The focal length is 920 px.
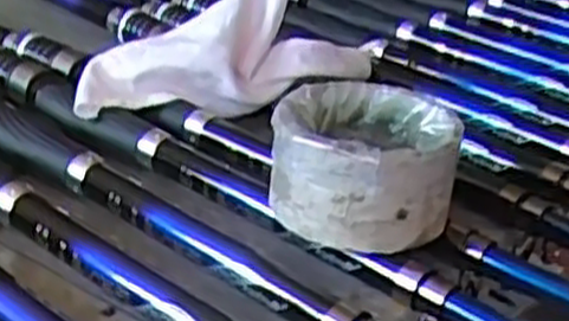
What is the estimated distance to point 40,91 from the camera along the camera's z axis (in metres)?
0.54

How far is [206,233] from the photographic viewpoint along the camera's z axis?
40.4 centimetres

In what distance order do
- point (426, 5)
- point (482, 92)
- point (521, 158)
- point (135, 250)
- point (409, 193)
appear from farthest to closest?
point (426, 5)
point (482, 92)
point (521, 158)
point (135, 250)
point (409, 193)

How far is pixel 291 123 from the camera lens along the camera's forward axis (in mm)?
400

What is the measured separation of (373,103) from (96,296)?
0.16 metres

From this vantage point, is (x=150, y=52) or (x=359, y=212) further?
(x=150, y=52)

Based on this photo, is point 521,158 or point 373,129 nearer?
point 373,129

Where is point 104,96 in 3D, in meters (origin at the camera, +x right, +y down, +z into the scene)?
(-0.100, -0.036, 0.511)

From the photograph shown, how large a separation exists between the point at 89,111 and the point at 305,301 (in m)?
0.20

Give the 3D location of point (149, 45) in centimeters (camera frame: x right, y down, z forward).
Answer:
(-7.8, -6.6, 53.3)

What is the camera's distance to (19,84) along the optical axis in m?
0.56

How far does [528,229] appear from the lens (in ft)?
1.49

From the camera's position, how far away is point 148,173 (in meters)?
0.48

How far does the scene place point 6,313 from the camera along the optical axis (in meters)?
0.34

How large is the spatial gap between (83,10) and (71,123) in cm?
22.3

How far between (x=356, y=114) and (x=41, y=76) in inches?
8.68

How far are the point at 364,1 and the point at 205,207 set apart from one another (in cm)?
35.2

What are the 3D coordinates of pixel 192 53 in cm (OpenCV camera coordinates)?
(-5.3, -6.0, 52.7)

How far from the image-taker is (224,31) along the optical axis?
0.53m

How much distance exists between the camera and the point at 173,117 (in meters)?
0.52

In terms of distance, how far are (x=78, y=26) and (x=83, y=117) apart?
226 millimetres

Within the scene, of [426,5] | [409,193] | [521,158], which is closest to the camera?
[409,193]

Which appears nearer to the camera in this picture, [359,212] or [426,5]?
[359,212]
